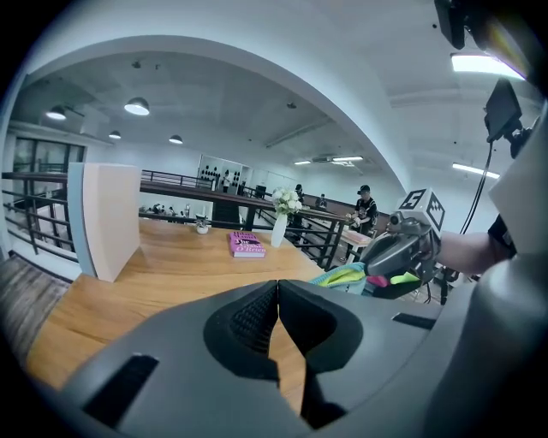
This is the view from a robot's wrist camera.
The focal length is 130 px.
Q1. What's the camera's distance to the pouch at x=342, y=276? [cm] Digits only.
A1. 17

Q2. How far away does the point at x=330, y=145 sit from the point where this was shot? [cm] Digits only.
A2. 410

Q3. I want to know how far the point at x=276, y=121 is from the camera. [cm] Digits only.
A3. 359

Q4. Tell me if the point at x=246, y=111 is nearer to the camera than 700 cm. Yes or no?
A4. yes

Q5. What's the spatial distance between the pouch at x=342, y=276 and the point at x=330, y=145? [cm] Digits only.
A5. 514

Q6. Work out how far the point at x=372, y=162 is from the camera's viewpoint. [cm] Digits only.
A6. 390

